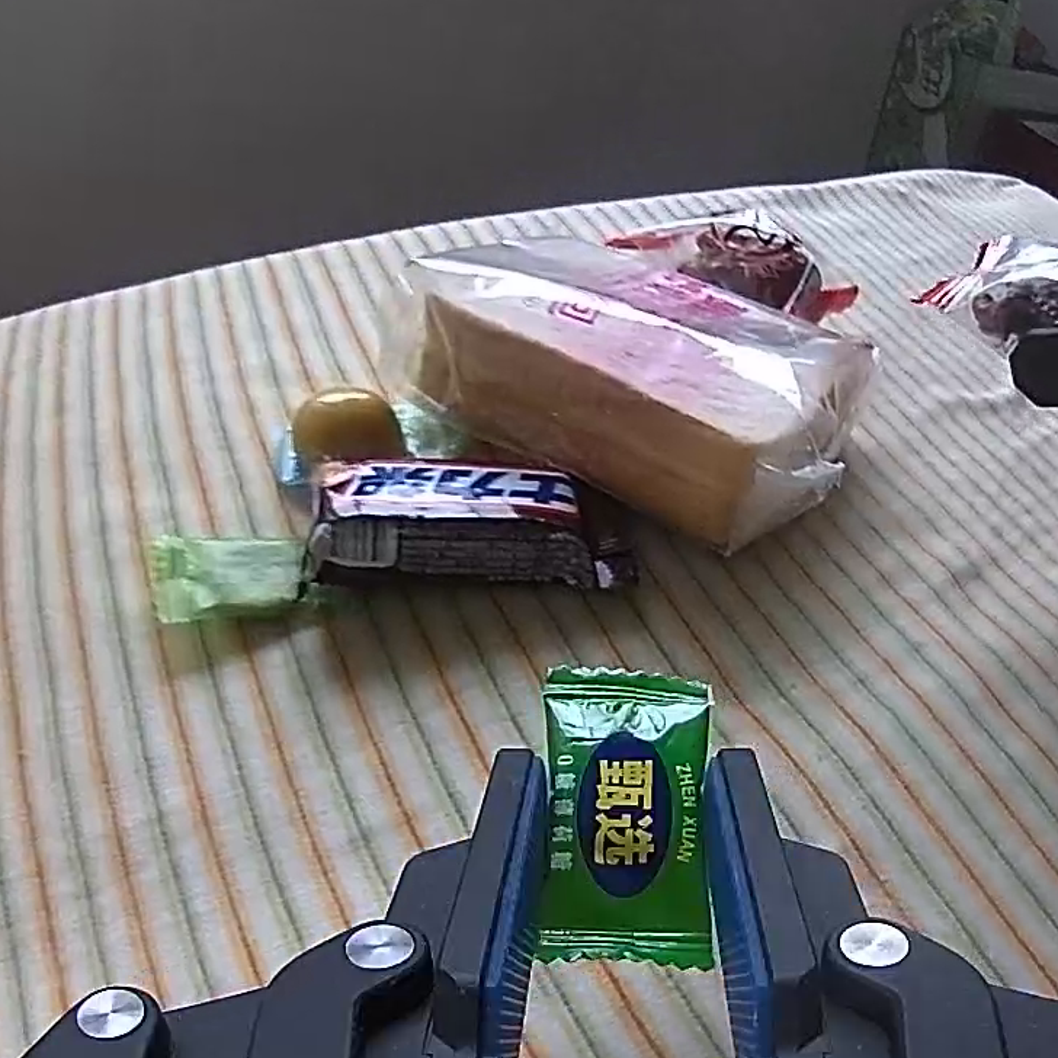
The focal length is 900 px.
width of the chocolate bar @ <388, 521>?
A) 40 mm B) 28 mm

B)

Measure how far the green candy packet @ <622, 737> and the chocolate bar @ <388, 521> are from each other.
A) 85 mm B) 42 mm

A)

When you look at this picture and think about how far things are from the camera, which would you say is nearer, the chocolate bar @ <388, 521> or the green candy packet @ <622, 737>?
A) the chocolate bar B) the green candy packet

B)

